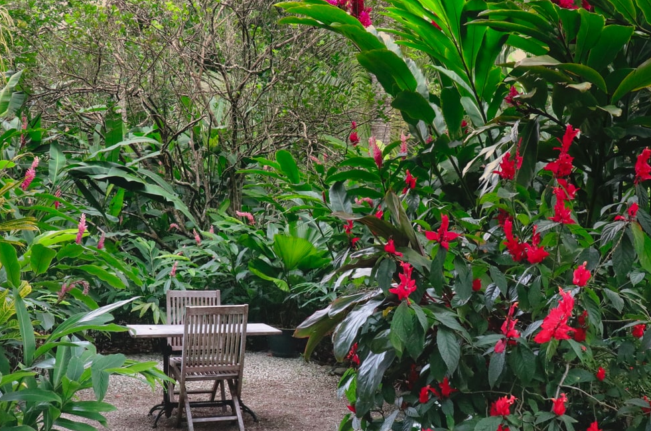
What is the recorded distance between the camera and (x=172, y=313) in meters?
6.01

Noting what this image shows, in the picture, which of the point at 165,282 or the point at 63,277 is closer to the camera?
the point at 63,277

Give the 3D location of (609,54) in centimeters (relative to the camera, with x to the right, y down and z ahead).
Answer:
(91, -52, 239)

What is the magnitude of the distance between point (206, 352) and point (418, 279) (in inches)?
123

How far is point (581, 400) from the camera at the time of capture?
8.04ft

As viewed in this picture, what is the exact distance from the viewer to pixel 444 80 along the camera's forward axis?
2.97 m

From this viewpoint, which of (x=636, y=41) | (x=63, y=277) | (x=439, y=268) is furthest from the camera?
(x=63, y=277)

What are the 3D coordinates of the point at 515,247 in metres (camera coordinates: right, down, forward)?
(0.54, 0.09, 2.10)

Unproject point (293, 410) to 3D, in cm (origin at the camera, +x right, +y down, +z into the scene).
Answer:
(-24, 149, 565)

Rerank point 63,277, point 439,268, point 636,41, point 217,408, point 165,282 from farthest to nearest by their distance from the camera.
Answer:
1. point 165,282
2. point 217,408
3. point 63,277
4. point 636,41
5. point 439,268

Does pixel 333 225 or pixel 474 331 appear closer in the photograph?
pixel 474 331

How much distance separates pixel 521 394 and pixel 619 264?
1.65 feet

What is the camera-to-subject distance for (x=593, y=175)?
2556 mm

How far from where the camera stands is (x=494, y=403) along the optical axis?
2.26 m

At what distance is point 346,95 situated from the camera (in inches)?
334

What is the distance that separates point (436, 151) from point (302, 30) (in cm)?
572

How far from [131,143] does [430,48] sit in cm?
476

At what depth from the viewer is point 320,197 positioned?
13.7ft

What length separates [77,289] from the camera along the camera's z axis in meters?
3.02

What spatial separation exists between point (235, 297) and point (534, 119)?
5.51 metres

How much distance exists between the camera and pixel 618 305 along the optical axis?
204 centimetres

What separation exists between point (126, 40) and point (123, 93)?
538mm

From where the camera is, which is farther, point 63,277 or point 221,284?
point 221,284
